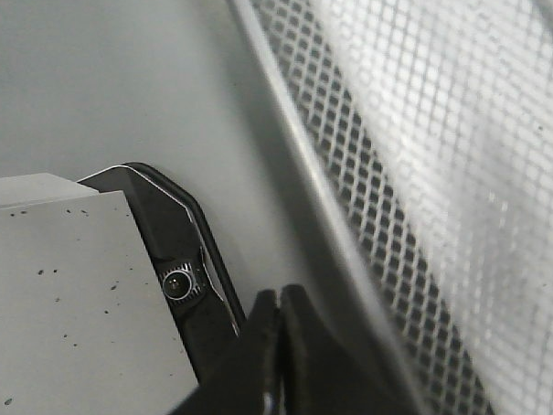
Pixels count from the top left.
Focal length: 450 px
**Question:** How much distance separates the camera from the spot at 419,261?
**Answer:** 21.0 centimeters

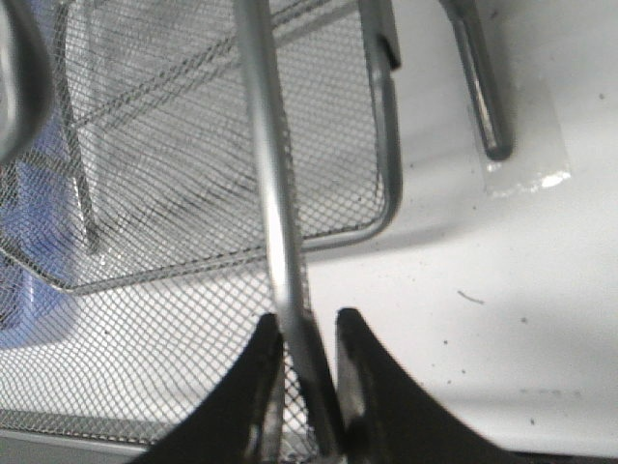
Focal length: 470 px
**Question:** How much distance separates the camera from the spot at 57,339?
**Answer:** 36.8 centimeters

